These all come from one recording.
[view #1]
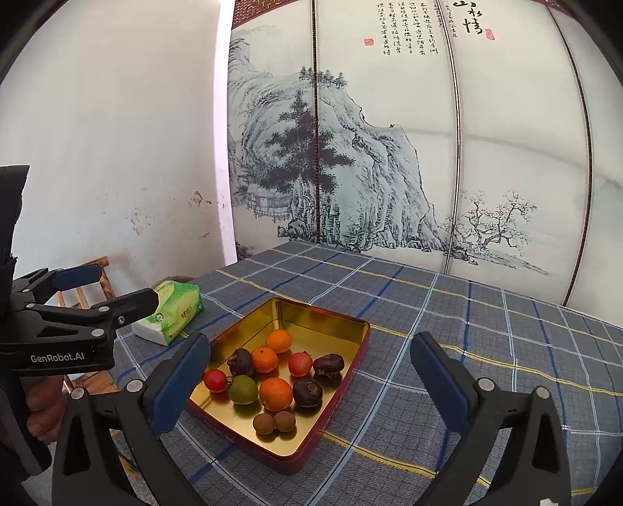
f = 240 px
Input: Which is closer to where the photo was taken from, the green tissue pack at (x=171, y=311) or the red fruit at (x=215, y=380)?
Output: the red fruit
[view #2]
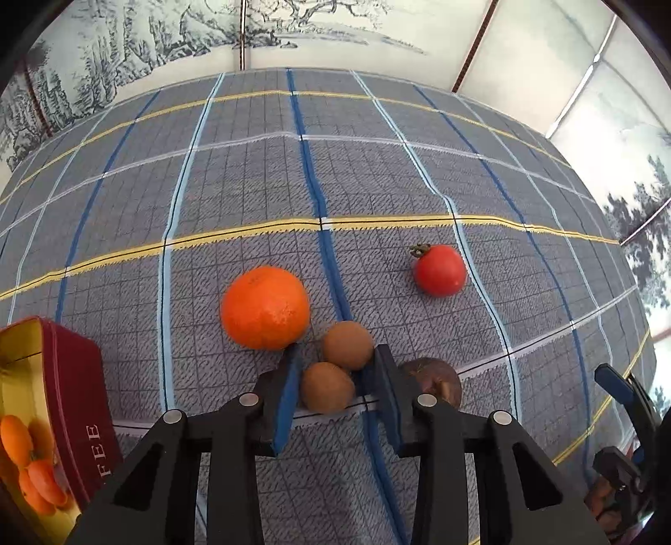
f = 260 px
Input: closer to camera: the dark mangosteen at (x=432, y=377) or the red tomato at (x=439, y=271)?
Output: That would be the dark mangosteen.
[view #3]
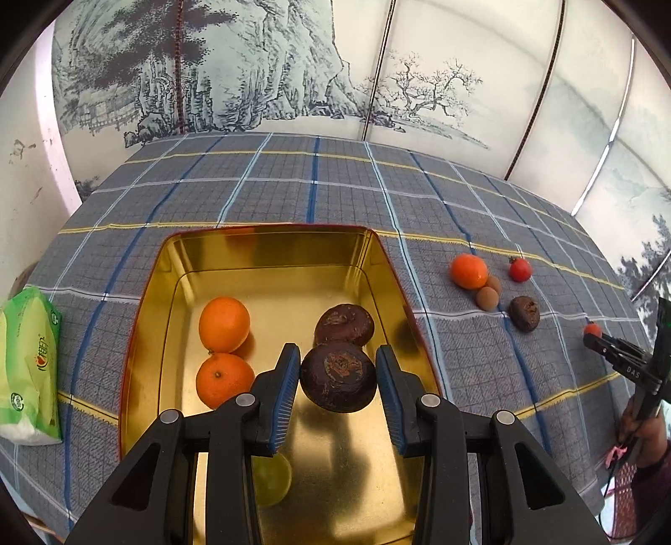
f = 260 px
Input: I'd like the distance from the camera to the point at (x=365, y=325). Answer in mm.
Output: Estimated at 173 mm.
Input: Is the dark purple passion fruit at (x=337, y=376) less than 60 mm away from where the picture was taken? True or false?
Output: false
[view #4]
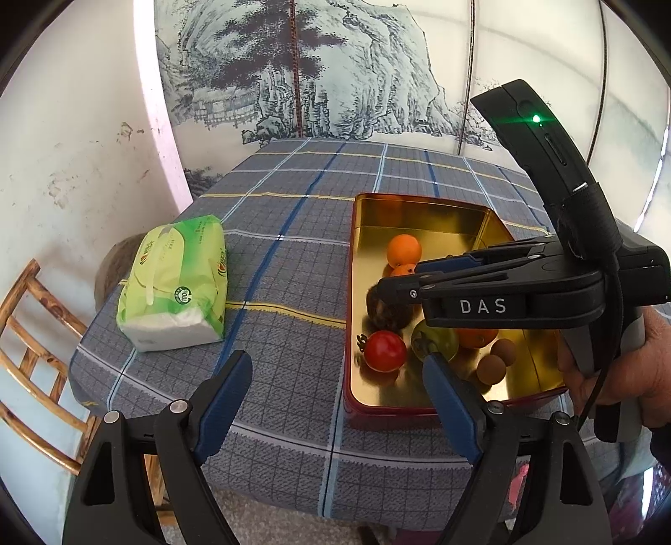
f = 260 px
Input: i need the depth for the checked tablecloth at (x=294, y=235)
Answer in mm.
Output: About 313 mm.
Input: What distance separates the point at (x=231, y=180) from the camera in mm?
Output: Somewhere near 447 mm.
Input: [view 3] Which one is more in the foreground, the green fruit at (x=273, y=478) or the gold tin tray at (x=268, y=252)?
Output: Pretty sure it's the green fruit.
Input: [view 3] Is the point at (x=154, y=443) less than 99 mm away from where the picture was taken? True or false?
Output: true
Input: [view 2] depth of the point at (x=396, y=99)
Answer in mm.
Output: It's 281 mm away.
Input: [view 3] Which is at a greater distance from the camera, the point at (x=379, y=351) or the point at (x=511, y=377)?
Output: The more distant is the point at (x=511, y=377).
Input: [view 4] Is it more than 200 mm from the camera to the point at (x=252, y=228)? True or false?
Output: true
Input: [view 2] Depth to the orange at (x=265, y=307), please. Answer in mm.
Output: Depth: 103 mm.
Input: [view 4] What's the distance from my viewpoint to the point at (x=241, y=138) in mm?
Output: The camera is 711 mm from the point at (x=241, y=138).
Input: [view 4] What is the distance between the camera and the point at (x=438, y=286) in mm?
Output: It's roughly 109 mm from the lens.
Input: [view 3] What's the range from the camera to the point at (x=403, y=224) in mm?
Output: The depth is 312 mm.
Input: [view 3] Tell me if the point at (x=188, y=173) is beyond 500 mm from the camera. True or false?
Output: false
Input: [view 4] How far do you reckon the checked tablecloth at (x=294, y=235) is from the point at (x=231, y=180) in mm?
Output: I get 249 mm.
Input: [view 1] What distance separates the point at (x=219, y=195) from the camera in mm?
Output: Maybe 1144 mm.
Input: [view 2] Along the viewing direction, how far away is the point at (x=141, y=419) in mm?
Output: 95 mm.
